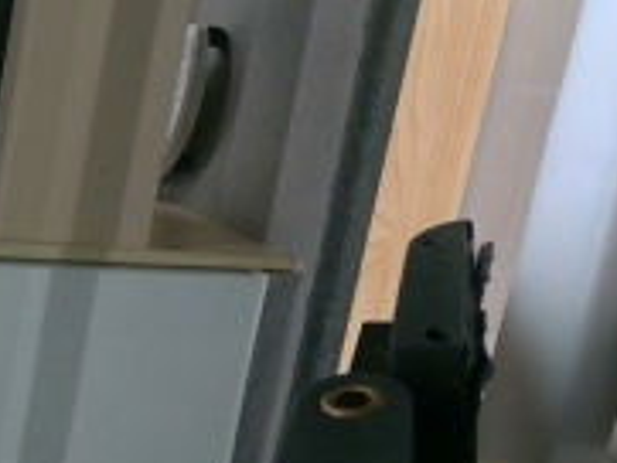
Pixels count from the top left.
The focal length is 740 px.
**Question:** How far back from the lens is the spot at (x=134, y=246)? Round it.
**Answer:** The distance from the camera to the spot at (x=134, y=246) is 5 feet.

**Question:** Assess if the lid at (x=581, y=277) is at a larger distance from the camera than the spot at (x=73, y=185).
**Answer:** nope

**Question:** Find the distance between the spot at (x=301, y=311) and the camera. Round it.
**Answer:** The camera is separated from the spot at (x=301, y=311) by 5 feet.

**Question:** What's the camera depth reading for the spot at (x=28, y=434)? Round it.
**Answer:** From the lens, the spot at (x=28, y=434) is about 5 feet away.

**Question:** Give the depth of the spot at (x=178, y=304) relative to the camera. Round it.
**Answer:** The distance between the camera and the spot at (x=178, y=304) comes out to 5 feet.

